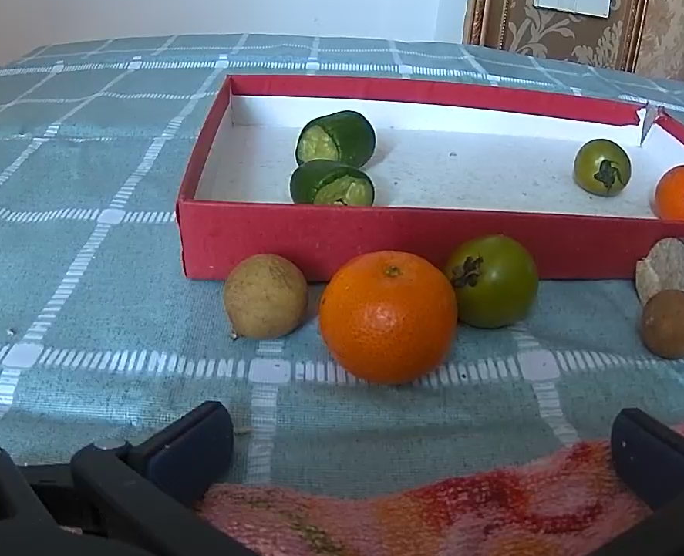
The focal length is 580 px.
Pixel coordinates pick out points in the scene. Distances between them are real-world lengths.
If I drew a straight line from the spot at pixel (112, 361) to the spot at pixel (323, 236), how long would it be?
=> roughly 8.6 centimeters
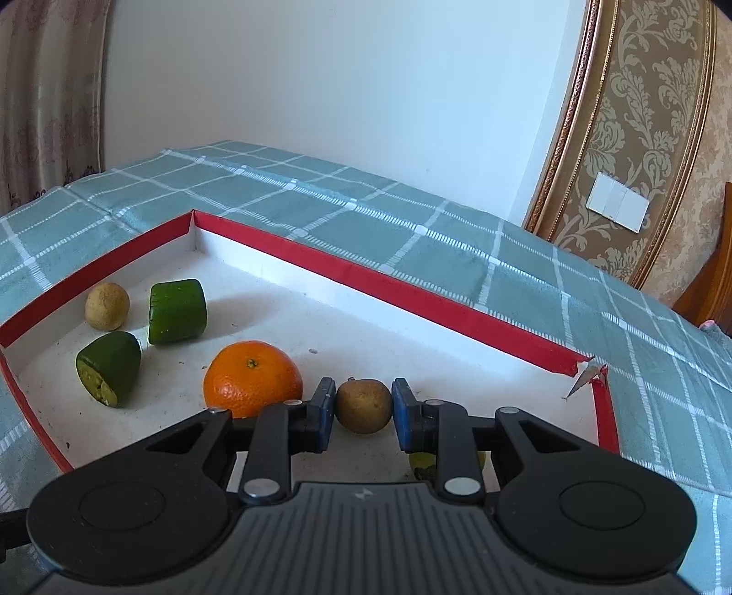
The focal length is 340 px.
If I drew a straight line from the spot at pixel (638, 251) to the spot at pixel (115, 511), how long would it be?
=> roughly 94.4 centimeters
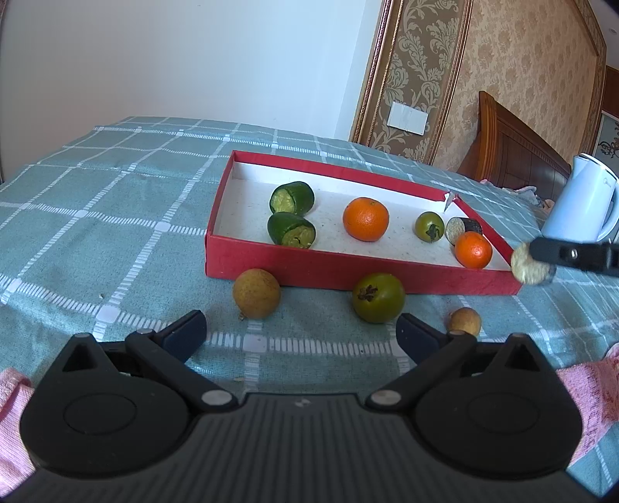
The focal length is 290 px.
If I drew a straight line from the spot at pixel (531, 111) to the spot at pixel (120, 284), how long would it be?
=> roughly 193.4 centimeters
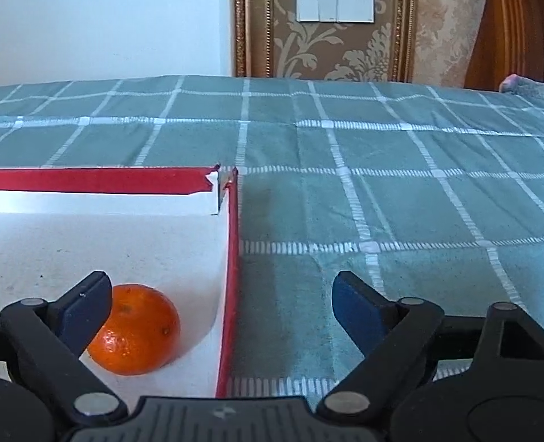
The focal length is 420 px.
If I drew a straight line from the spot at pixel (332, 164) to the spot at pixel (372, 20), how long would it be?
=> roughly 58.6 centimeters
